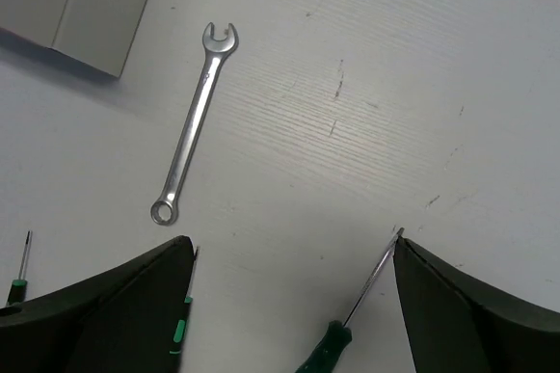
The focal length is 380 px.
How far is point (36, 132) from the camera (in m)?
0.358
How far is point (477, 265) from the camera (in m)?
0.322
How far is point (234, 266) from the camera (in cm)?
34.4
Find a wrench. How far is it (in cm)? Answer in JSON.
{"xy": [217, 48], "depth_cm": 33.5}
